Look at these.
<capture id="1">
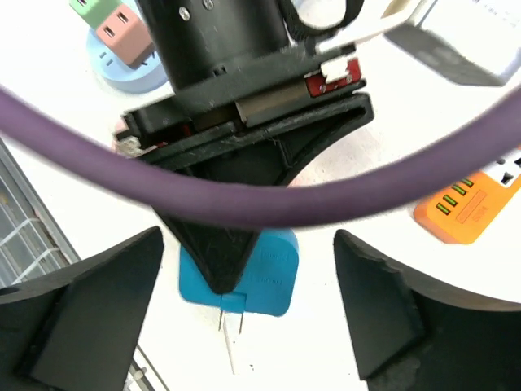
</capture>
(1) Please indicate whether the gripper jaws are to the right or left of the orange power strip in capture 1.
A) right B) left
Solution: B)
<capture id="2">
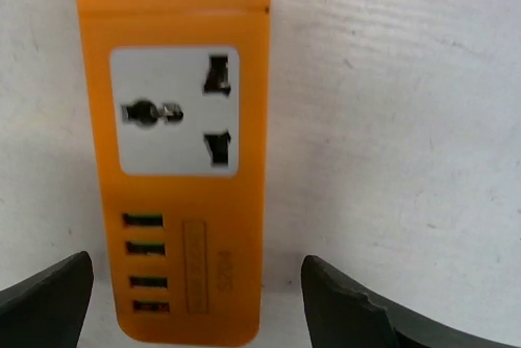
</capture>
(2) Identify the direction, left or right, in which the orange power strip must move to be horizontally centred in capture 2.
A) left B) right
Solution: B)
